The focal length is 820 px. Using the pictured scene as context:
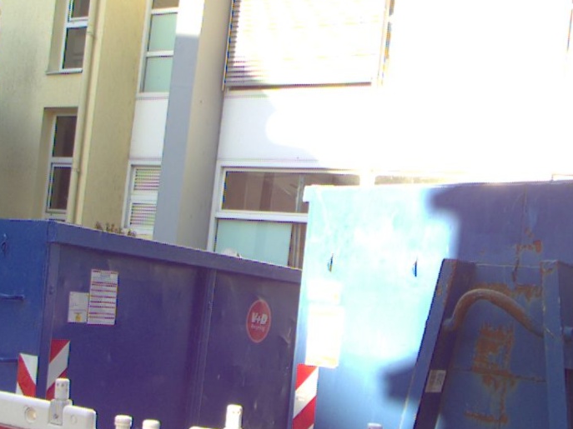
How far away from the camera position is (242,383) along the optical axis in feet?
18.2

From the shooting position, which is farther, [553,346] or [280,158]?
[280,158]

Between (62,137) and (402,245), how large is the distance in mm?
11697

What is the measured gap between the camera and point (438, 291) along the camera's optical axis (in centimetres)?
378

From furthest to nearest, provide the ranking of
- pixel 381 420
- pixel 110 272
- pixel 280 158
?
pixel 280 158, pixel 110 272, pixel 381 420

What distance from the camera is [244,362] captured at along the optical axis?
555cm

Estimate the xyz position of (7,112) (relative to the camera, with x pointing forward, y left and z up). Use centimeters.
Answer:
(1291, 433, 152)

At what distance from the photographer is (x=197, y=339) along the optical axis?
5118 millimetres

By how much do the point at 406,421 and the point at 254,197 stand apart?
964 cm

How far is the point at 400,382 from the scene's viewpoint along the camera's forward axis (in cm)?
382

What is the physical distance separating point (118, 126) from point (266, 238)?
2925mm

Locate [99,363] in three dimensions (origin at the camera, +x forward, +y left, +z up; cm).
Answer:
(445, 104, -79)

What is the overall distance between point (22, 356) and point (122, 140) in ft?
29.3

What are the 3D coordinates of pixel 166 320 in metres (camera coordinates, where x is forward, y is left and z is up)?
(4.89, 0.73, -0.61)

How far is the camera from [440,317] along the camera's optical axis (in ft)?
11.6

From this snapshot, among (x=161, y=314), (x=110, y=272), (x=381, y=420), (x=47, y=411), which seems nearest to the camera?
(x=381, y=420)

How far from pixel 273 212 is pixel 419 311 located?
9.94 metres

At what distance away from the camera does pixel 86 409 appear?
168 inches

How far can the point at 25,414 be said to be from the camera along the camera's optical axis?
398 cm

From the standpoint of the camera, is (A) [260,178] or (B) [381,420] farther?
(A) [260,178]

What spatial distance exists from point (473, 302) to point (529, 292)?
27cm

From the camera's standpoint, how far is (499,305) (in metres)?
3.29
